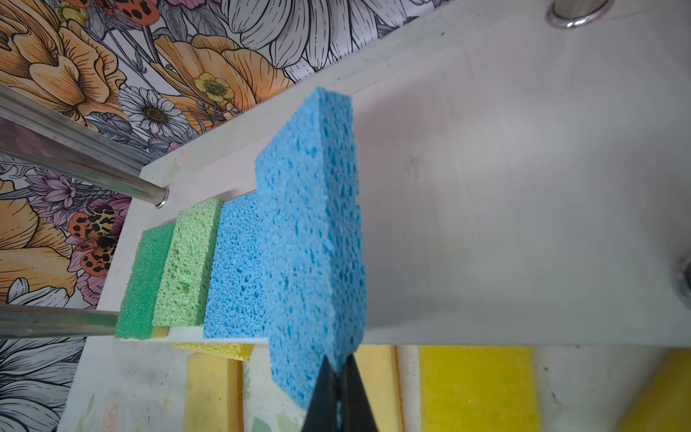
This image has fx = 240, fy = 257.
Guess how far the blue sponge located at (306, 243) is from the lens. Answer in centimeters. A rough figure will do.
Close to 9 centimetres.
Tell me which of the spot at pixel (432, 82) and the spot at pixel (606, 313) sits nearer to the lens.
Should be the spot at pixel (606, 313).
Range to the spot at pixel (402, 175) (centimeters)? A rough figure will do.
The depth is 17 centimetres.
distance the blue sponge located at (306, 243) and the spot at pixel (606, 313)
Answer in centimeters. A rough figure will do.
Approximately 13 centimetres.
How far is the spot at pixel (230, 298) away from the spot at pixel (185, 55) (centimeters)? A rough figure will do.
Roughly 40 centimetres in a straight line.
Estimate the distance between the camera and the spot at pixel (246, 22). Answer in centimeters. A rough figure will do.
Roughly 34 centimetres from the viewpoint.
